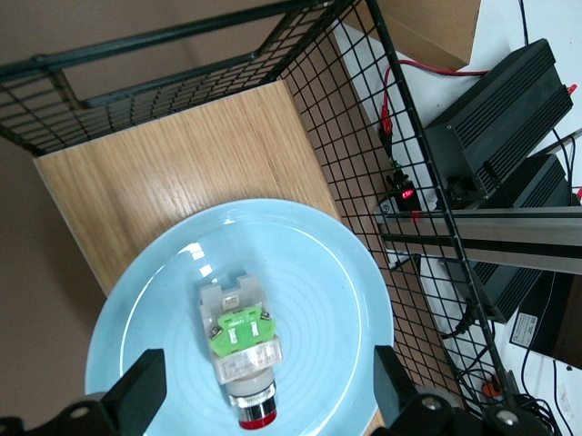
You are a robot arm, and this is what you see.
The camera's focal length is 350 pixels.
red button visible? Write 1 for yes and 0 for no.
1
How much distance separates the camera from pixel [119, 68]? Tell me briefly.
The depth is 338 mm.
